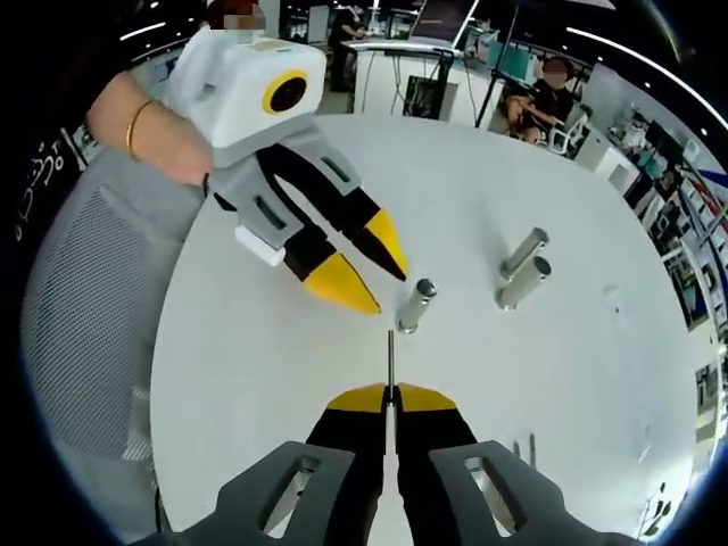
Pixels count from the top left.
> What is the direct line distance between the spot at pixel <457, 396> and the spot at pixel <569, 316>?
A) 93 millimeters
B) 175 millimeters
B)
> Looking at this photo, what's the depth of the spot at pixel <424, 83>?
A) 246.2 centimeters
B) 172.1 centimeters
B)
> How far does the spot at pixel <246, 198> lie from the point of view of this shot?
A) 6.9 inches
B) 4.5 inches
B)
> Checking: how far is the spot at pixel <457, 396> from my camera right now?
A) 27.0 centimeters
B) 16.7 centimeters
B)
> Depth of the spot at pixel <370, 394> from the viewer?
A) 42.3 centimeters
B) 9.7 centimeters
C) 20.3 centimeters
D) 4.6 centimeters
B)
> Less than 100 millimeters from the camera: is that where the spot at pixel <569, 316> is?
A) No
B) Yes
A)
